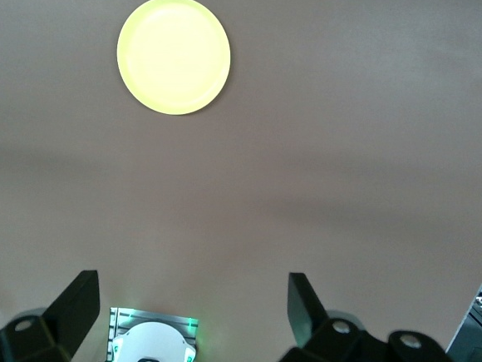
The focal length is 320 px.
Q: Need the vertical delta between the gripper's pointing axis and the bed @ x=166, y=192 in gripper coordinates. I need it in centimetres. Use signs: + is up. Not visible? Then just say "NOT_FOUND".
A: NOT_FOUND
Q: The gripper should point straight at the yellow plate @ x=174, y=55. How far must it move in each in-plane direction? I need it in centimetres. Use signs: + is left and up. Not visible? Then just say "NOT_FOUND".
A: [5.9, 19.6]
